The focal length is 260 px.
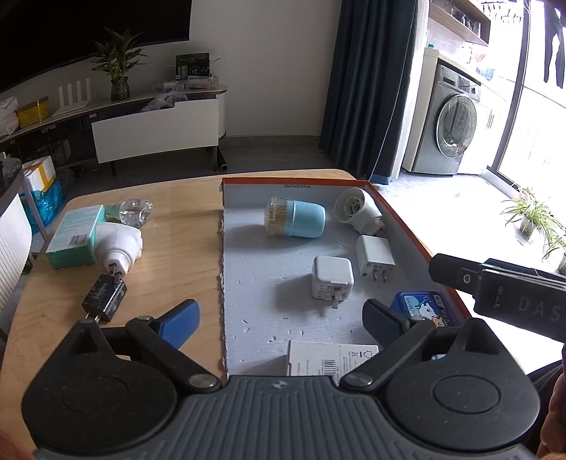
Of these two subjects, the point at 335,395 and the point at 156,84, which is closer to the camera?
the point at 335,395

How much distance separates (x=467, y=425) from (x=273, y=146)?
1786 mm

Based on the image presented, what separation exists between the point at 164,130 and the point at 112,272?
1.006m

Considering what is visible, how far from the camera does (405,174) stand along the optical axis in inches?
64.30

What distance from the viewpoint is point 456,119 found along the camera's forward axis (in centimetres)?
143.7

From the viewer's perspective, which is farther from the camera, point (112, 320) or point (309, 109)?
point (309, 109)

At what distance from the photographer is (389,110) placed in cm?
106.2

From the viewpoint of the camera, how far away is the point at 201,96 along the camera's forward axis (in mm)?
1068

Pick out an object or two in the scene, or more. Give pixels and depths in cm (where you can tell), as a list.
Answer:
- white box (330,357): 18.8 cm
- black bar (509,293)

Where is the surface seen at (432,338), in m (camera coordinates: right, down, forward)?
(0.056, 0.036, 0.082)

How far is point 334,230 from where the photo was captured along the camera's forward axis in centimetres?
36.1

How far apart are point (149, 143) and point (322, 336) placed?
114.5cm

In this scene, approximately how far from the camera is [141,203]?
13.38 inches

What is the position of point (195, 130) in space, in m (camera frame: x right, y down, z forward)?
(-0.386, -0.504, 1.071)

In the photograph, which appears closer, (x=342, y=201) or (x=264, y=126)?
(x=342, y=201)

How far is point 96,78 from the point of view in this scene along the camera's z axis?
987 mm

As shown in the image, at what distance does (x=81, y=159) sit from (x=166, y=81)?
0.647m

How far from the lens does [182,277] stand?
27.5cm
